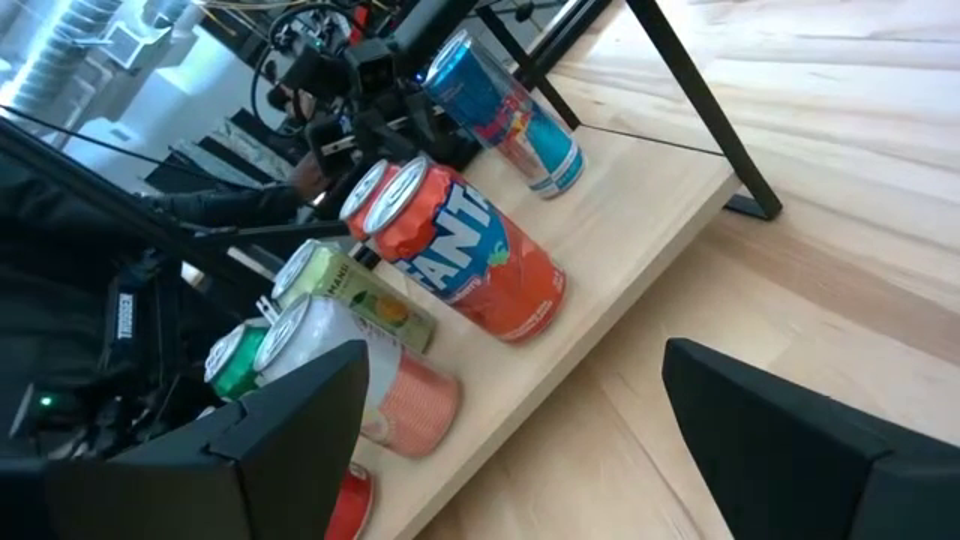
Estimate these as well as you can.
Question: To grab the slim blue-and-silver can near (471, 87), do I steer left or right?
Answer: Left, that's it.

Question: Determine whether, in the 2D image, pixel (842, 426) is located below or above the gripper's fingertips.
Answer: Pixel (842, 426) appears below the gripper's fingertips in the 2D image.

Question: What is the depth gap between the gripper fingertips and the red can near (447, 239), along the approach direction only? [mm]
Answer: 155 mm forward.

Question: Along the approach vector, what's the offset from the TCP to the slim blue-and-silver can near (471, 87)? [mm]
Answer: Approx. 269 mm.

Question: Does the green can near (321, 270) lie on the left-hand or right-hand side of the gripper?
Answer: Should be left.

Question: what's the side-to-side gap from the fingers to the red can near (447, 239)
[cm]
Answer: It comes to 2.7 cm left.

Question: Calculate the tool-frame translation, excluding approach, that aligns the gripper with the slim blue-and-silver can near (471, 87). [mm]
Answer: The gripper should go 15 mm left and 57 mm up.

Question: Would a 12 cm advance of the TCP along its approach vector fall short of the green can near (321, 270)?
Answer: Yes

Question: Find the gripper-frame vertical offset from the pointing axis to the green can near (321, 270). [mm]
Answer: The gripper's vertical error to the green can near (321, 270), expressed in its own frame, is 71 mm down.

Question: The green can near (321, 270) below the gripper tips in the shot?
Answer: No.

